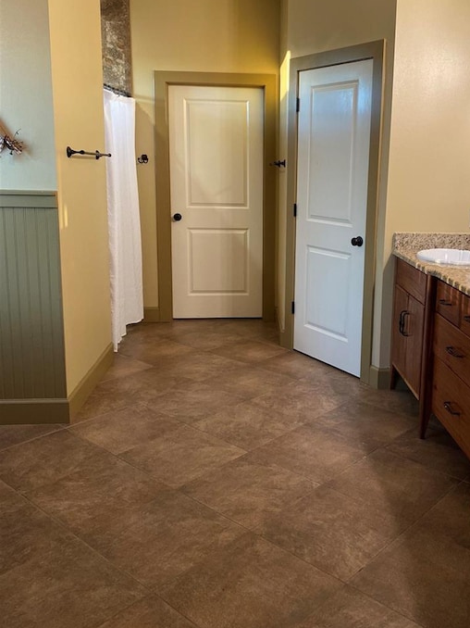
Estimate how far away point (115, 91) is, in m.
4.230
